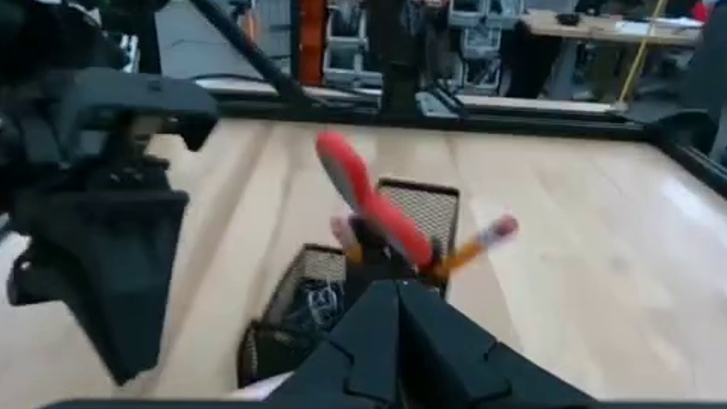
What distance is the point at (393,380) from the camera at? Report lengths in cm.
6.3 centimeters
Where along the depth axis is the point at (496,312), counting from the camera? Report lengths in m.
0.356 meters
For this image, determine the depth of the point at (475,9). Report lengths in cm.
187.5 centimeters
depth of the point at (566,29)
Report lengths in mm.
1891 millimeters
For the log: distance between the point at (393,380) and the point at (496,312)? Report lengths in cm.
31.2 centimeters
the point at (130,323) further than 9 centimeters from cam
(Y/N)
Y
